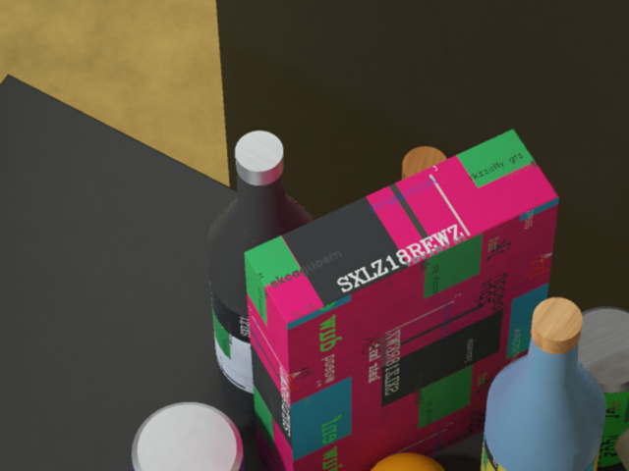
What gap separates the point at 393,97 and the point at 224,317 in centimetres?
62.7

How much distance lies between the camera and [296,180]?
107.24 inches

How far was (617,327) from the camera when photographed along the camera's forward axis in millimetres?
1916

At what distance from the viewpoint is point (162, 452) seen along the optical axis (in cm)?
188.6

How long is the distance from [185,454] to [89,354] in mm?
190

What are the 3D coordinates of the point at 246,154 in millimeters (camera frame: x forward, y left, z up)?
(1778, 43, 51)

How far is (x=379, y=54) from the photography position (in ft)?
8.056

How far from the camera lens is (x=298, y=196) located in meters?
2.749

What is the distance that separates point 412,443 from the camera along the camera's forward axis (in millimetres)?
1969

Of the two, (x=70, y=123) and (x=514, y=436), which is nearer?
(x=514, y=436)

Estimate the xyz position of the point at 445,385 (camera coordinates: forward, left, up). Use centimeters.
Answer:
(191.8, -8.9, -10.1)

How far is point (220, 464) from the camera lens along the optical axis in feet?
6.172

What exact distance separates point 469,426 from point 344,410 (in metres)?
0.153

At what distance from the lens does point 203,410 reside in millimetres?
1902

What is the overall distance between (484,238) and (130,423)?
369 millimetres

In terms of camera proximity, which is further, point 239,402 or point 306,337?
point 239,402

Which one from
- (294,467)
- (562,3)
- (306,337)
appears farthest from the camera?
(562,3)
